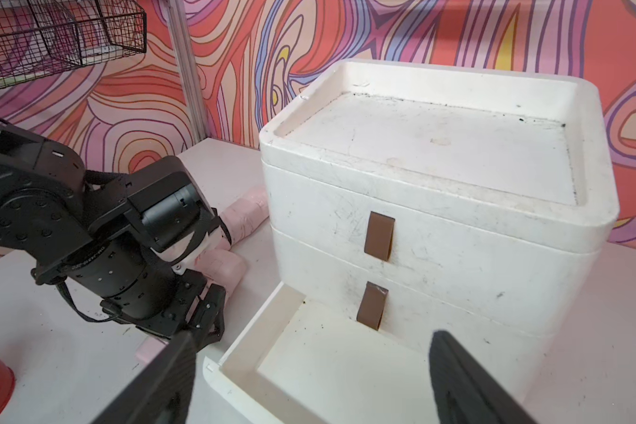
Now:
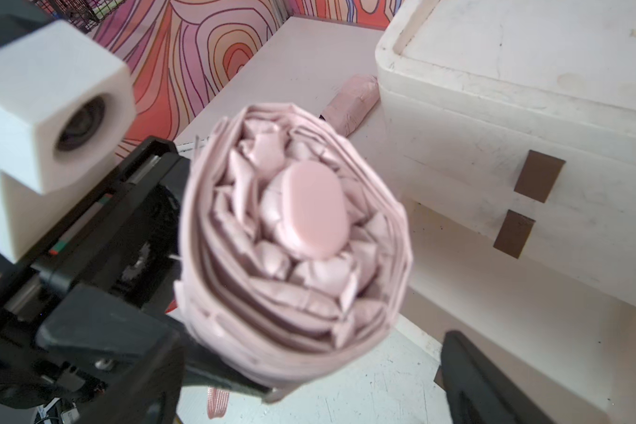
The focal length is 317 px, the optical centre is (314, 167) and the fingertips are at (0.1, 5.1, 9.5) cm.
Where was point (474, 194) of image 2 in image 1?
[341, 268]
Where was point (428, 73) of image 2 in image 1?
[297, 148]
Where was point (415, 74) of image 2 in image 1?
[287, 148]
